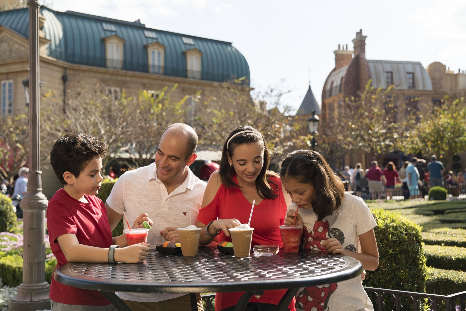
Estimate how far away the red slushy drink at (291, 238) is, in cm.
256.6
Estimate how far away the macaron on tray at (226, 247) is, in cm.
255.3
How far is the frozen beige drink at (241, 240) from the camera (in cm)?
240.2
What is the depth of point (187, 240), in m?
2.51
